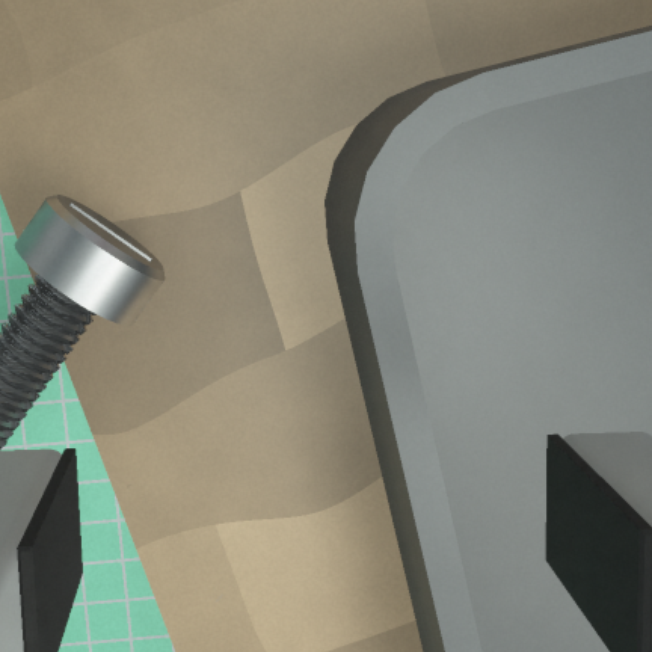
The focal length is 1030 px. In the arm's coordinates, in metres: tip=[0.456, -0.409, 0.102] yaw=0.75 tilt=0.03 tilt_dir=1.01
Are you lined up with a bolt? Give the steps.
Bolt: pixel (47, 320)
Going straight down, the gripper lands at: (270, 357)
Error right in the image ≈ -0.048 m
Error up in the image ≈ 0.015 m
Image right, in the arm's axes = (cos(yaw), sin(yaw)) = (cos(0.75), sin(0.75)) = (0.732, 0.682)
Image up, in the arm's axes = (-sin(yaw), cos(yaw)) = (-0.682, 0.732)
Move = error right × image right + error up × image up = -0.048 × (0.732, 0.682) + 0.015 × (-0.682, 0.732) = (-0.045, -0.022) m
Target = tip + move = (0.456, -0.409) + (-0.045, -0.022) = (0.411, -0.431) m
Length of the move = √((-0.045)² + (-0.022)²) = 0.050 m
Lined up (within 0.02 m)? 0.050 ≥ 0.02, so no
